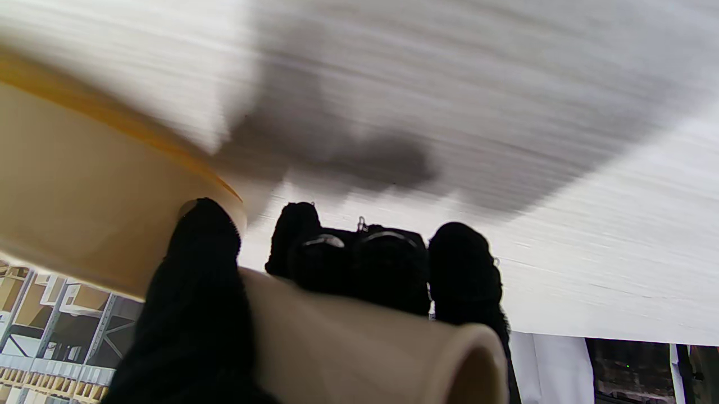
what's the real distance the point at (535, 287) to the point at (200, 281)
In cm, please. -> 23.4 centimeters.
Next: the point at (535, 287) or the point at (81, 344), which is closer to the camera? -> The point at (535, 287).
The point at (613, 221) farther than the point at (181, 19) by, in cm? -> 4.2 centimeters.
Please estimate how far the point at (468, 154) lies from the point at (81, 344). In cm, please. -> 96.8 centimeters.
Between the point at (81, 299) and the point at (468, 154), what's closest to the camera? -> The point at (468, 154).
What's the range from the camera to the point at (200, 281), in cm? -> 6.8 centimeters.
